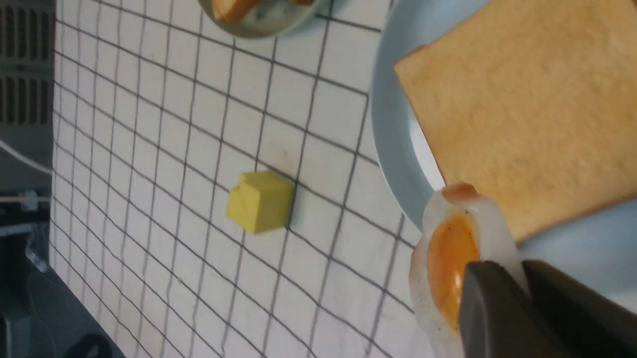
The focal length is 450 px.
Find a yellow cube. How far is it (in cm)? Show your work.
Position in the image: (260, 199)
Endpoints: (253, 233), (265, 171)
Size in pixels = sqrt((265 - 253)^2 + (233 - 171)^2) = 63 px
Real size ≈ 5.2 cm
Distance = focal length * real size / size in pixels = 450 * 5.2 / 63 = 37.1 cm
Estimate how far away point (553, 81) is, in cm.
21.6
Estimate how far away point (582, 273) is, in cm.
22.5
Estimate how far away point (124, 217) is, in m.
0.542
